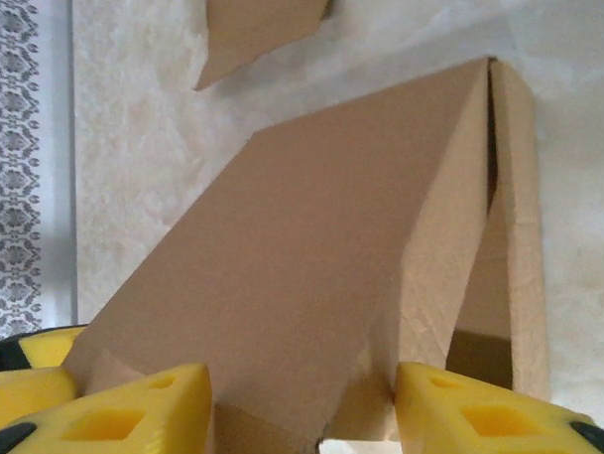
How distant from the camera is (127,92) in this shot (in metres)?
0.481

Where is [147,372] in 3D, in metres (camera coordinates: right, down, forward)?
(-0.048, 0.045, 0.120)

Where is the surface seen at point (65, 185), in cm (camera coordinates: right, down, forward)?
(-40.3, -7.1, 65.9)

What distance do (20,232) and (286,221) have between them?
64.7cm

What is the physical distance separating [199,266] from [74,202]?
0.614m

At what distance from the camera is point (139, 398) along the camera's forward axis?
0.233ft

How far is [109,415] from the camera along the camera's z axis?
7.0 cm

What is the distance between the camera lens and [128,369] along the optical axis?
0.420 ft

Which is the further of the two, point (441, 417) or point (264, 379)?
point (264, 379)

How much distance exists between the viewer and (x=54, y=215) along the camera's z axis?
64.8 cm

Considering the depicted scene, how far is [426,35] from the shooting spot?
0.223 m

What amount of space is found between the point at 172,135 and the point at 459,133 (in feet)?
1.121

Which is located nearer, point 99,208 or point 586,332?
point 586,332

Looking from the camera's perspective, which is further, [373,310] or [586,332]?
[586,332]

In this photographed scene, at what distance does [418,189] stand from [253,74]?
24.5cm

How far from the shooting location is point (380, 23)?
24.3 centimetres

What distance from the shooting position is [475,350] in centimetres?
20.3

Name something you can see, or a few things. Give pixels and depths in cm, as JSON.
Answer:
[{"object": "lid", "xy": [300, 250], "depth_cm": 12.7}]
